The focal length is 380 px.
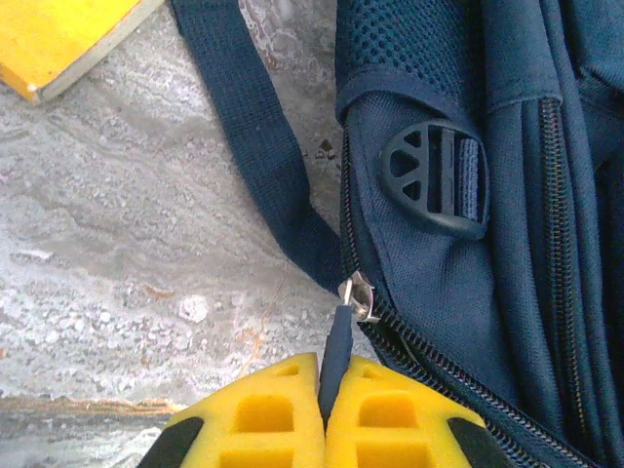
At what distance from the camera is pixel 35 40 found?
0.11 metres

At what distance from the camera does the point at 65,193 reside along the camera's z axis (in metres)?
0.13

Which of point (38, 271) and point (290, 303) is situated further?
point (290, 303)

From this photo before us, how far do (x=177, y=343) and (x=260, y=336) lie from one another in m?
0.03

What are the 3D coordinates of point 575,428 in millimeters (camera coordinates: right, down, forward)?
(76, 57, 111)

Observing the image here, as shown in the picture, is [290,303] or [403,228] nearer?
[403,228]

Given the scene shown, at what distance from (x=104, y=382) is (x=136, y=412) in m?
0.02

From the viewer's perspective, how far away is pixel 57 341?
0.407 feet

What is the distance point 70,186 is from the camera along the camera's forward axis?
0.13 meters

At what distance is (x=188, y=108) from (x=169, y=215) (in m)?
0.04

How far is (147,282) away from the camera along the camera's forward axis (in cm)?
13.5

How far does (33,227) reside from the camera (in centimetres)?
12.2

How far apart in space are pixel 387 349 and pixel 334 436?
57 millimetres

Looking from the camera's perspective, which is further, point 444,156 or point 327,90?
point 327,90

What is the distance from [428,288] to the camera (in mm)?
112

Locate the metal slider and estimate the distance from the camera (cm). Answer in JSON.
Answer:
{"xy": [360, 297], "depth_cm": 10.9}

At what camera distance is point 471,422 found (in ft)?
0.20

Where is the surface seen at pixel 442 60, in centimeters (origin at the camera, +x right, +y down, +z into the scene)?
(4.2, -5.8, 12.6)
